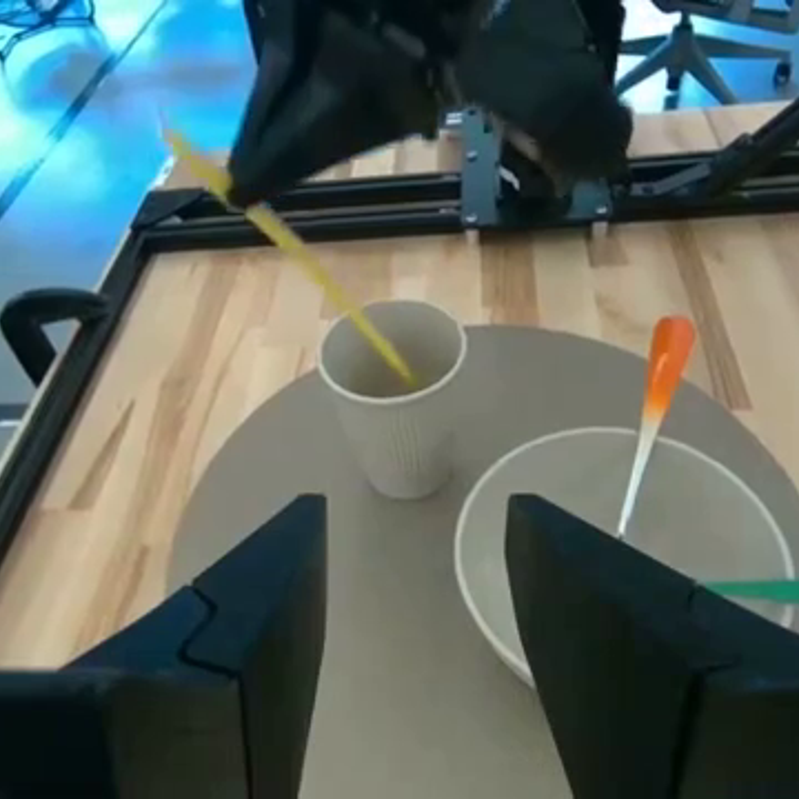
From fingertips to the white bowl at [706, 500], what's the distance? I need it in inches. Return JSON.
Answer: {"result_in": 12.1}
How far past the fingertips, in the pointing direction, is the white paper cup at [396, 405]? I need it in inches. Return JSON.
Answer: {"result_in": 10.3}
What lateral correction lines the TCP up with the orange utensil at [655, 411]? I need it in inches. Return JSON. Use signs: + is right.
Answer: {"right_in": 5.8}
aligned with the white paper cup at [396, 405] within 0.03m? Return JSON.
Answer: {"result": false}
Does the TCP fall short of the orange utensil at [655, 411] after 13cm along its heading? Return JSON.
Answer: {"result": true}
